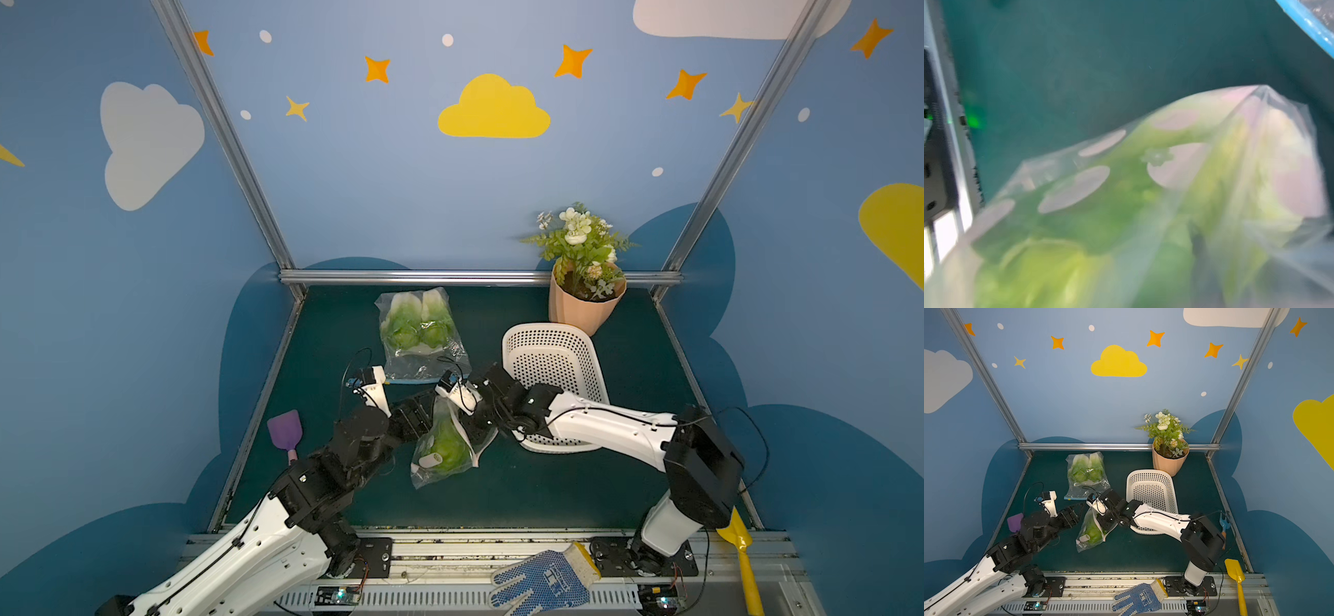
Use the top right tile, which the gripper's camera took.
Input: At what distance from the camera does point (958, 183) appear, in cm?
Output: 28.7 centimeters
Input: Tell me how far into the scene point (961, 102) sits, measured from the camera. Answer in cm.
Output: 30.8 centimeters
Input: Calculate the distance from point (1161, 11) to point (1236, 67). Answer in cm.
Output: 10.0 centimeters
Input: How far does point (1161, 11) lie from the point of view of this shot, in cm?
Output: 23.2 centimeters
Input: Quick check: how far is point (1031, 125) from point (958, 183), in cm?
Output: 9.1 centimeters
